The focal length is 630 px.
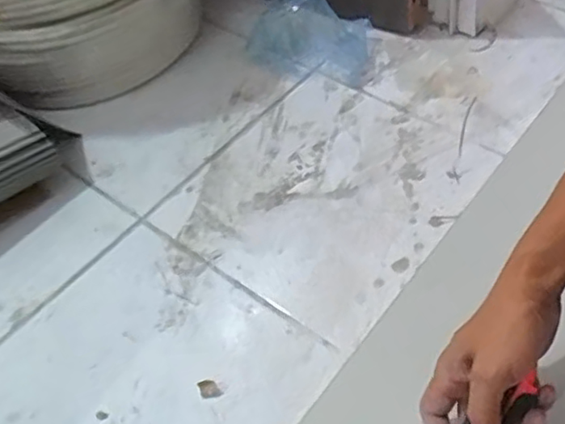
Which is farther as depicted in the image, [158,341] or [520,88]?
[520,88]

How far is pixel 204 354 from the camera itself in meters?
0.627

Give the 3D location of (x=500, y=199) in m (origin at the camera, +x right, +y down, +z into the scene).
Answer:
(0.239, -0.013, 0.653)

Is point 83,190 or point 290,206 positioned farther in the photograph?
point 83,190

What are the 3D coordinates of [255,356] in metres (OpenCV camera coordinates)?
(-0.020, 0.135, 0.616)

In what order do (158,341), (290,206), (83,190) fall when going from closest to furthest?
(158,341), (290,206), (83,190)

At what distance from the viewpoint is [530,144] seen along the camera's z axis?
0.683 metres

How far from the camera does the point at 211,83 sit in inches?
35.89

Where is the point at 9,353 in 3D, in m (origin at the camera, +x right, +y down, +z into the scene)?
(-0.250, 0.131, 0.664)

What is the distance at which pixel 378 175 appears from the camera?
713 mm

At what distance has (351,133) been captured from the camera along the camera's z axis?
76.2 centimetres

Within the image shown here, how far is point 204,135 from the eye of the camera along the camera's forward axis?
807 millimetres

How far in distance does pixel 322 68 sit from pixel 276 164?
16.9 centimetres

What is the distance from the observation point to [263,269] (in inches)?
26.33

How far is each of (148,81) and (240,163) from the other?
20.8 cm

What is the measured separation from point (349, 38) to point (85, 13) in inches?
12.70

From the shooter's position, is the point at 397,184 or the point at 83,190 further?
the point at 83,190

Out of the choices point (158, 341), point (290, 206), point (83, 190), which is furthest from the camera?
point (83, 190)

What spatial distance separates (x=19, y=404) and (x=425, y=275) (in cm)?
38.8

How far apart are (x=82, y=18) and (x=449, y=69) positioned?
453 millimetres

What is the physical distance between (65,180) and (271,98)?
25.7cm

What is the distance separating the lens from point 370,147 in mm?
744

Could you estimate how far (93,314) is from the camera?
0.671 metres
